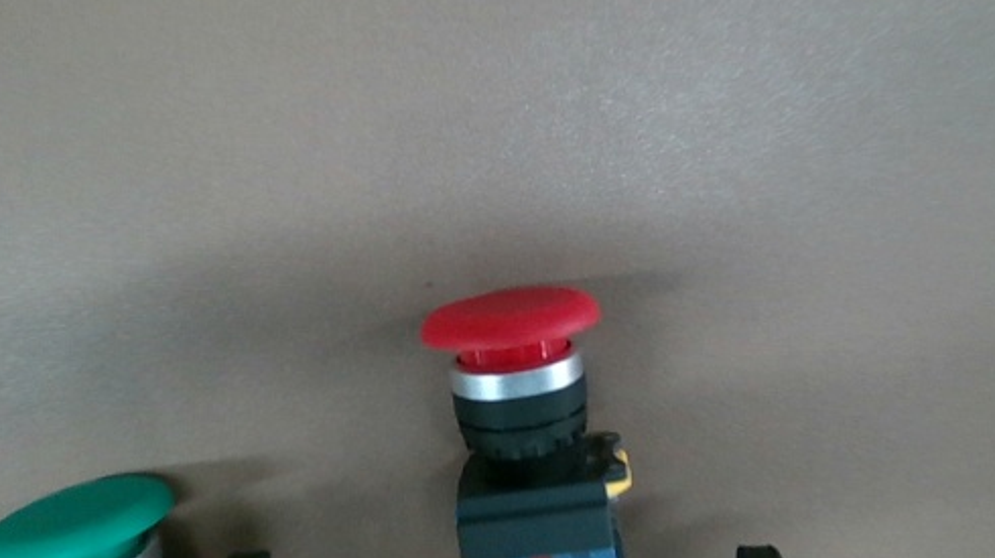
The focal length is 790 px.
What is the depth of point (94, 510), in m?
0.180
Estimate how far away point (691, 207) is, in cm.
18.9
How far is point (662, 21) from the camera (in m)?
0.185
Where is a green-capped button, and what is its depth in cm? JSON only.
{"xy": [80, 532], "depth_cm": 17.2}
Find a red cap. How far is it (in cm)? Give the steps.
Position in the image: (514, 329)
Opposite edges: (424, 344), (599, 315)
Size in pixels = √((599 - 424)² + (344 - 315)²) = 177 px
Physical size ≈ 3.8 cm
Distance from the camera = focal length · physical size / size in pixels = 790 · 3.8 / 177 = 17.0 cm
